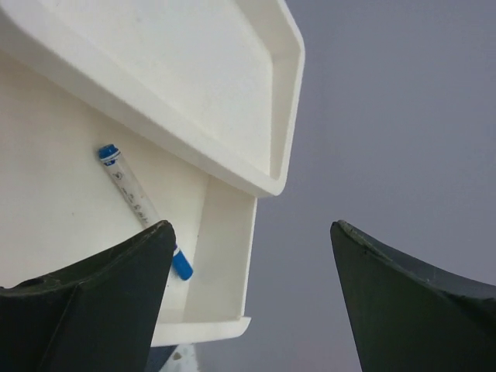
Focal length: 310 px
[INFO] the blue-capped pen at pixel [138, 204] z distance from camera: 0.259 meters
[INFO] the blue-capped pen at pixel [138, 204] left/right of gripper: left
